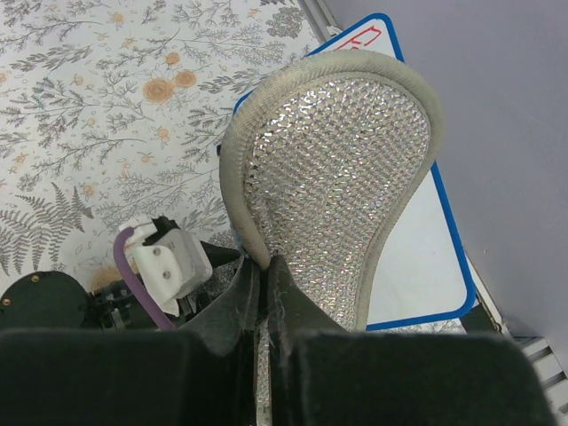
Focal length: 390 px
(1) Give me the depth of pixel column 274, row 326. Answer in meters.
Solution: 0.082
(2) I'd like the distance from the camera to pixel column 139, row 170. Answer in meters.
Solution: 0.472
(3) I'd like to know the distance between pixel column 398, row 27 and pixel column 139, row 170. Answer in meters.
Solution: 0.378
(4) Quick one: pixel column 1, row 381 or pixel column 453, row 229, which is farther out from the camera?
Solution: pixel column 453, row 229
